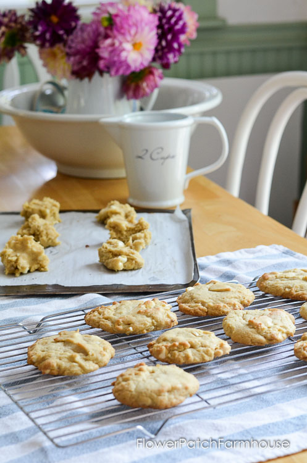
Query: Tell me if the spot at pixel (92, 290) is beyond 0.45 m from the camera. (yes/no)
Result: Yes.
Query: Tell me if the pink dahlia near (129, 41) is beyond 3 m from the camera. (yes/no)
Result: No.
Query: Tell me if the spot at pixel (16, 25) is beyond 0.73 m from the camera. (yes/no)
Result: Yes.
